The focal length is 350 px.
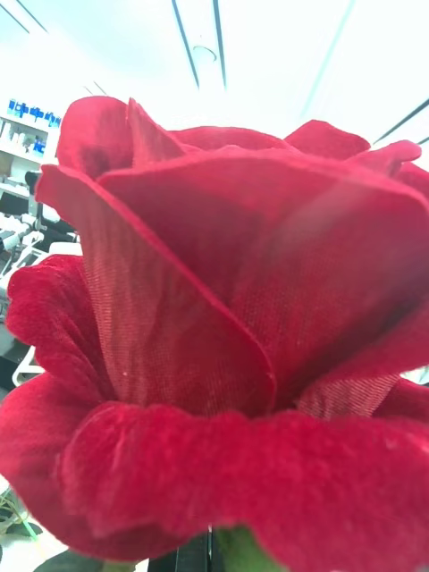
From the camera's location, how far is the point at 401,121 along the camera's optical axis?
337.5 centimetres

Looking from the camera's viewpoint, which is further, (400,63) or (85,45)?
(85,45)

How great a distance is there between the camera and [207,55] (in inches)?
134.31

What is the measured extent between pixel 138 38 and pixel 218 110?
1197mm

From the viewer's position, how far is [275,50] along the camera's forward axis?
303.6cm

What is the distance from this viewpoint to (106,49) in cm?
382.0

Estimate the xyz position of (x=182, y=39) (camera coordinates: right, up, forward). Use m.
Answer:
(-0.280, 2.337, 3.282)

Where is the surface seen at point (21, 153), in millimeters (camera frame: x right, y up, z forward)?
(-3050, 2135, 5563)

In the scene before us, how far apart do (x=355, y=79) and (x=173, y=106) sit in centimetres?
234.9

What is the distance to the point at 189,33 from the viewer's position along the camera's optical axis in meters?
3.188

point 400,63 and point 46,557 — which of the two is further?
point 400,63

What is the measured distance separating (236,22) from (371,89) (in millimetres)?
1319

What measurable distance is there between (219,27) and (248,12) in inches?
13.44

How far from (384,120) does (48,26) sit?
367.1cm

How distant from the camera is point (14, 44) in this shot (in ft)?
13.318

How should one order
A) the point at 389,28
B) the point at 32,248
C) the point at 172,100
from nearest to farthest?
the point at 32,248
the point at 389,28
the point at 172,100

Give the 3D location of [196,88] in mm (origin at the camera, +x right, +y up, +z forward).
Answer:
(-186, 2279, 3994)

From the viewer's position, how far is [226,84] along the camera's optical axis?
376.1 cm

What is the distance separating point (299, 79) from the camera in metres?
3.297

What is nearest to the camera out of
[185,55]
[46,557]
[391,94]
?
[46,557]

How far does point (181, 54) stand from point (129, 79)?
3.565 feet

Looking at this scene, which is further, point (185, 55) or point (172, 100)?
point (172, 100)

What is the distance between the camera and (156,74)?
3988 mm
